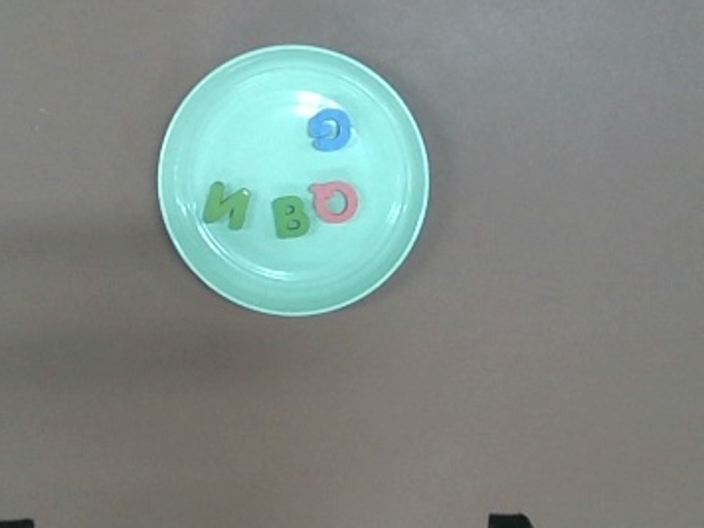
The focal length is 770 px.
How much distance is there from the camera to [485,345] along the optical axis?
1.999 feet

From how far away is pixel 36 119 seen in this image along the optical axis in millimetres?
566

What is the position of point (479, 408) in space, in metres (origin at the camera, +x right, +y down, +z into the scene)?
(0.101, 0.115, 0.619)

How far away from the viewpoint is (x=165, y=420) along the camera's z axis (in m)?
0.615

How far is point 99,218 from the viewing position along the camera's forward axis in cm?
58.2

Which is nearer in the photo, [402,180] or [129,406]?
[402,180]

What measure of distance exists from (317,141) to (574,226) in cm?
20.6

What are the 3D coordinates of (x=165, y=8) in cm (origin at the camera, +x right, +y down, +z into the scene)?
(-13.8, -18.8, 55.3)

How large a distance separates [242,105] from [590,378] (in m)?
0.345

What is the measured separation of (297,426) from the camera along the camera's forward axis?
61.9 centimetres

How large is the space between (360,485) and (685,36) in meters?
0.425

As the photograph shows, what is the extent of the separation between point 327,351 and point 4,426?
10.71 inches

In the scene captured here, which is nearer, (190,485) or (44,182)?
(44,182)

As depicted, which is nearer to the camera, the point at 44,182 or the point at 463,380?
the point at 44,182

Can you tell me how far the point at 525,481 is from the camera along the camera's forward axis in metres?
0.633

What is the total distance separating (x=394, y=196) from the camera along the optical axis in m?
0.577

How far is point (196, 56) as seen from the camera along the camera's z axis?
0.560 m

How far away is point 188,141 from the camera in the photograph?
0.561 m

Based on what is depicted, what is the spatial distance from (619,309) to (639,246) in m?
0.051

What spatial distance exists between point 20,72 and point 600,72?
43.1cm

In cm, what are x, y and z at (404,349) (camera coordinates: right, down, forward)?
(4.0, 6.7, 60.8)
